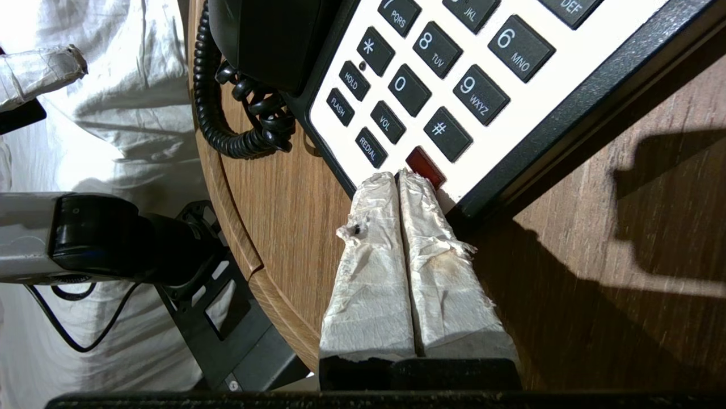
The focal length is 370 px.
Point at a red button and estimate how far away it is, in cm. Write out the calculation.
Location: (425, 165)
Endpoints: (410, 152), (442, 184)
Apparent size = √((442 - 410)² + (184 - 152)²) = 45 px
Physical size ≈ 1.5 cm
Depth = focal length × physical size / apparent size = 370 × 1.5 / 45 = 12.3 cm
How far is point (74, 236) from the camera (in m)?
0.344
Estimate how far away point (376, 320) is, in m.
0.074
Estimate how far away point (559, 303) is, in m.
0.128
